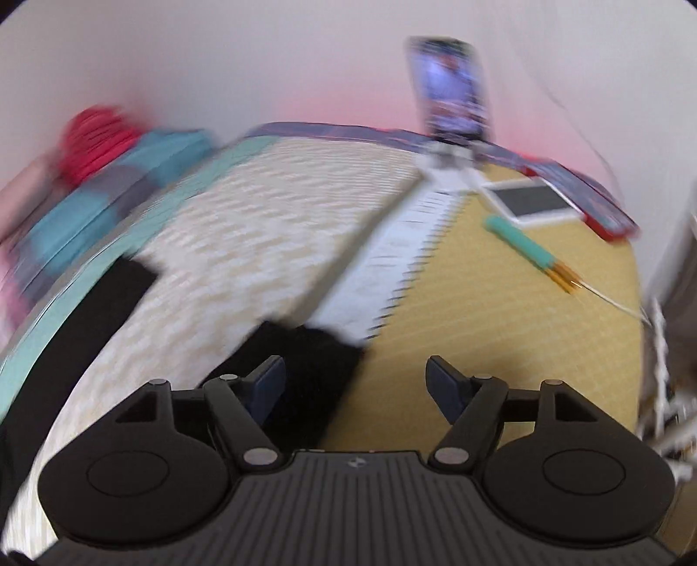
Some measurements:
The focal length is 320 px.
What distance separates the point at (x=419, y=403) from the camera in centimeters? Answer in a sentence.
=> The point at (x=419, y=403) sits about 19.1 cm away.
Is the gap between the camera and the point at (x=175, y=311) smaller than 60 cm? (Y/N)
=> Y
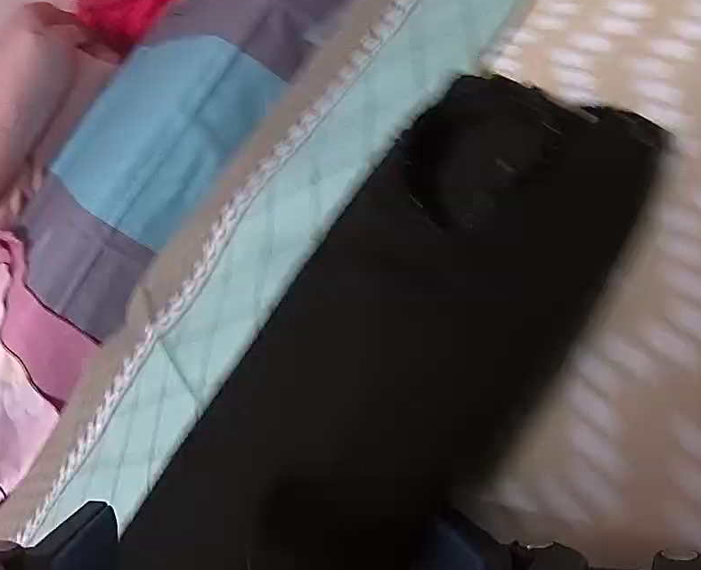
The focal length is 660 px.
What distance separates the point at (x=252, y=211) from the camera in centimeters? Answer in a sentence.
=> The point at (x=252, y=211) sits about 28.9 cm away.
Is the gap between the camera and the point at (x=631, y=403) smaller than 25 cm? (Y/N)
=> Y
